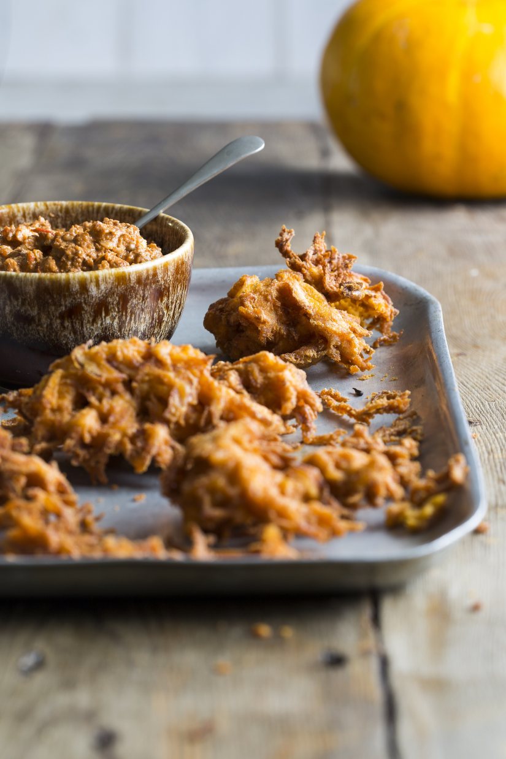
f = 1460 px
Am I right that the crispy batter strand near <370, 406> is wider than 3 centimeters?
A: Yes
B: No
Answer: B
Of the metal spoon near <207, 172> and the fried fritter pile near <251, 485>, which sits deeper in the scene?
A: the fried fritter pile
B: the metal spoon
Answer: B
